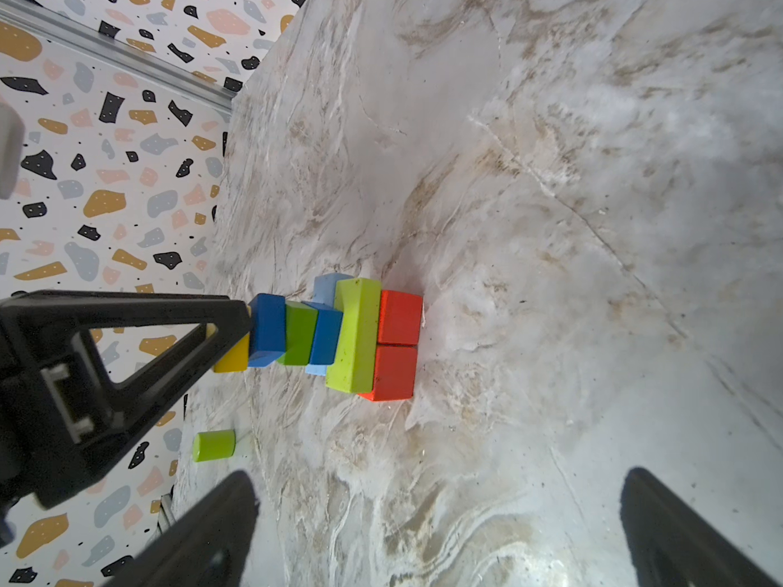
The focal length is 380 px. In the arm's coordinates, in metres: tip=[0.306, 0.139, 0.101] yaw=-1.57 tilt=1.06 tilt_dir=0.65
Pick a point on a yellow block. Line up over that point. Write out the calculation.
Yellow block: pixel (351, 369)
Where the gripper would land: (594, 454)
Offset right in the picture ≈ -0.110 m
Offset up in the picture ≈ 0.035 m
Picture right, in the arm's axes = (cos(yaw), sin(yaw)) = (cos(-1.57), sin(-1.57)) = (0.001, -1.000)
Picture up, in the arm's axes = (-sin(yaw), cos(yaw)) = (1.000, 0.001)
Move = offset right · picture right + offset up · picture up = -0.110 · (0.001, -1.000) + 0.035 · (1.000, 0.001) = (0.035, 0.110) m
Goal = tip + move = (0.306, 0.139) + (0.035, 0.110) = (0.341, 0.249) m
Distance to move = √(0.035² + 0.110²) = 0.115 m
Already lined up (within 0.02 m)? 0.115 ≥ 0.02, so no
